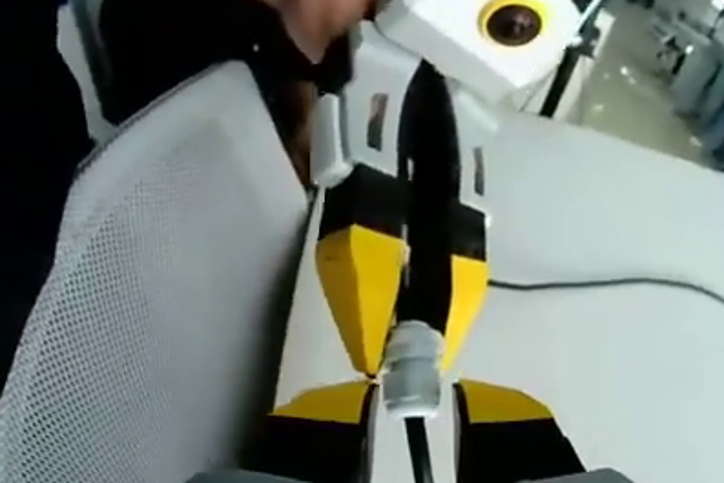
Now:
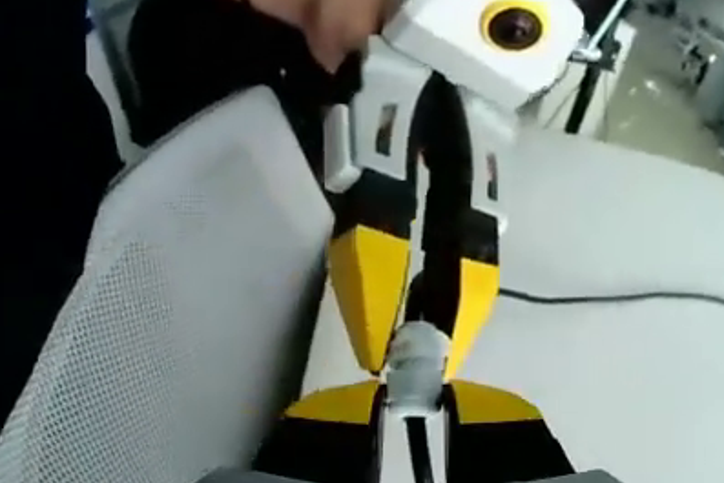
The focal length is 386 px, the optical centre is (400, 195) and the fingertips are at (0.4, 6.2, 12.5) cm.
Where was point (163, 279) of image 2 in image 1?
[136, 266]
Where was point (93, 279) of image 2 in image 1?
[66, 268]
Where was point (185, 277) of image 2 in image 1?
[158, 264]
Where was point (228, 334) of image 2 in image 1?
[202, 324]
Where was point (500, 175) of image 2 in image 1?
[486, 169]
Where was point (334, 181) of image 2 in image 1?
[324, 175]
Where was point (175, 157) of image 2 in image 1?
[148, 136]
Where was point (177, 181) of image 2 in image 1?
[150, 162]
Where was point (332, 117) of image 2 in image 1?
[321, 108]
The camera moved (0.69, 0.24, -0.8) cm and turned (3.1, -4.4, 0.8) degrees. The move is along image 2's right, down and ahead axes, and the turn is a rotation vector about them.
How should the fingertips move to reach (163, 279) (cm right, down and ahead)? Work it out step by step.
In image 1: (136, 266)
Lens distortion: too large to triangulate
Depth by eye ≈ 21.5 cm
Right of the camera ≈ -15.6 cm
Down from the camera ≈ 5.5 cm
Offset = (right, down, depth) - fingertips = (-15.6, 5.5, 21.5) - (0.4, 6.2, 12.5) = (-16.0, -0.7, 9.0) cm
Is that point where the fingertips would close? no
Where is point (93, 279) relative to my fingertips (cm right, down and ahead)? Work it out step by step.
In image 1: (66, 268)
Lens distortion: too large to triangulate
Depth by eye ≈ 16.8 cm
Right of the camera ≈ -17.8 cm
Down from the camera ≈ 4.9 cm
Offset = (right, down, depth) - fingertips = (-17.8, 4.9, 16.8) - (0.4, 6.2, 12.5) = (-18.2, -1.3, 4.3) cm
Is that point where the fingertips would close? no
